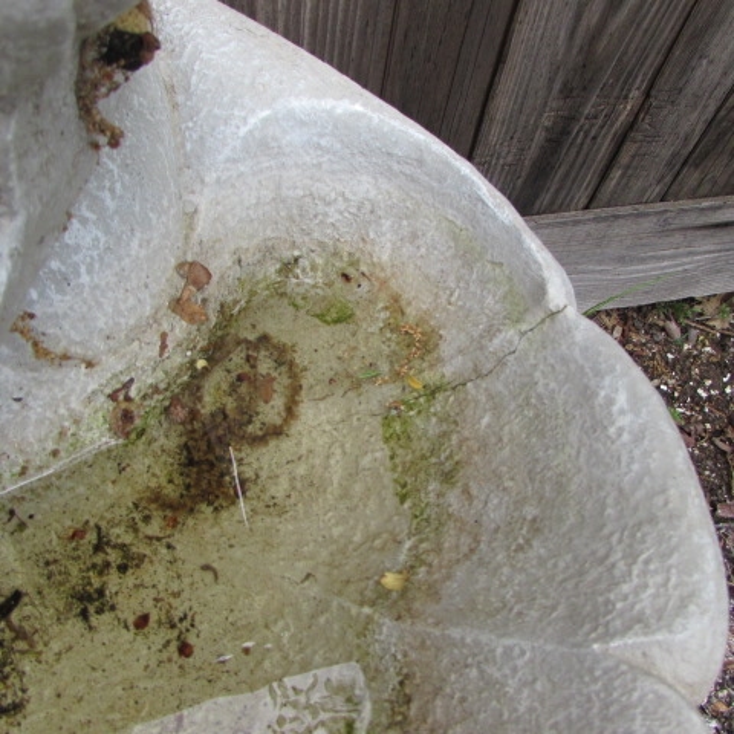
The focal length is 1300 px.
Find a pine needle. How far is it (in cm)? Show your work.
Position in the image: (239, 488)
Edges: (230, 447), (248, 526)
Size in the image = √((248 - 230)² + (526 - 447)²) = 81 px
Actual size ≈ 4.3 cm
Depth = focal length × actual size / size in the image = 1300 × 4.3 / 81 = 69.0 cm
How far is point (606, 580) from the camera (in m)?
0.57
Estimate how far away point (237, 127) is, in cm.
63.6
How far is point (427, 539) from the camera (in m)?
0.66
